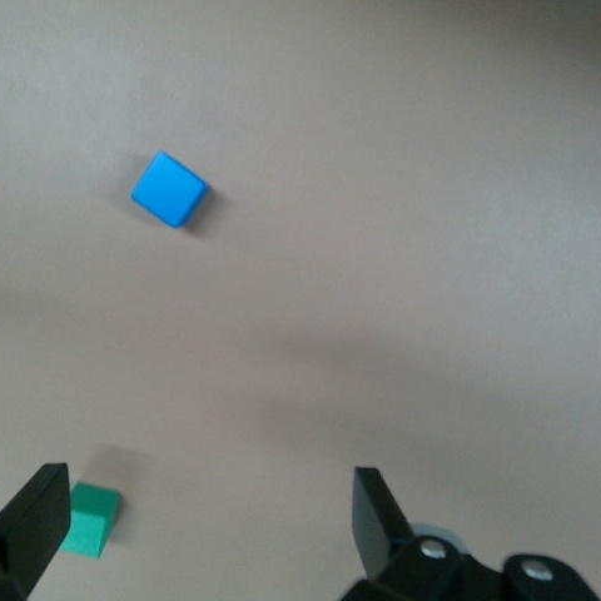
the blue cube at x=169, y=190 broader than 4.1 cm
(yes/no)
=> yes
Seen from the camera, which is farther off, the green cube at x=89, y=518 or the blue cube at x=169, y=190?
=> That would be the green cube.
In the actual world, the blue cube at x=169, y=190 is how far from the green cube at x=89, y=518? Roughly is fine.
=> roughly 34 cm
